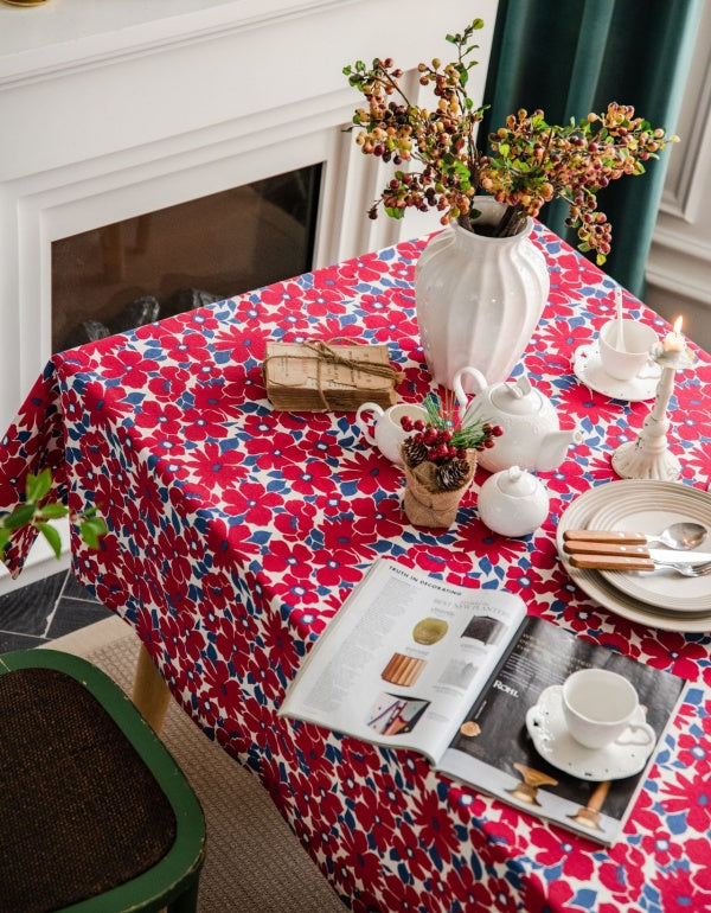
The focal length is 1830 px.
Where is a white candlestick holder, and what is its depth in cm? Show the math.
Location: (655, 426)
Endpoints: (641, 478), (676, 348)
Span in the image = sqrt((676 - 641)^2 + (478 - 348)^2) = 135 px
Actual span: about 17.9 cm
Depth = focal length * actual span / span in the image = 1830 * 17.9 / 135 = 242.6 cm
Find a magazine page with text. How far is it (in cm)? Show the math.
Location: (403, 658)
Endpoints: (284, 715), (519, 599)
Span in the image = sqrt((519 - 284)^2 + (715 - 599)^2) = 262 px
Actual span: about 31.0 cm
Depth = focal length * actual span / span in the image = 1830 * 31.0 / 262 = 216.5 cm
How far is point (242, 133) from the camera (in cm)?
317.4
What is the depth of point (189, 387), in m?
2.53
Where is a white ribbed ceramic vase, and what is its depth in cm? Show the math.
Location: (479, 299)
Endpoints: (450, 387), (500, 204)
Span in the image = sqrt((500 - 450)^2 + (387 - 204)^2) = 190 px
Actual span: about 25.5 cm
Depth = focal length * actual span / span in the image = 1830 * 25.5 / 190 = 245.6 cm
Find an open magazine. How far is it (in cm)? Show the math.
Location: (472, 694)
Endpoints: (326, 630), (649, 765)
Span in the image = sqrt((649 - 326)^2 + (765 - 630)^2) = 350 px
Actual span: about 41.1 cm
Depth = focal length * actual span / span in the image = 1830 * 41.1 / 350 = 214.9 cm
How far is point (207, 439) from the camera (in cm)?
244.1
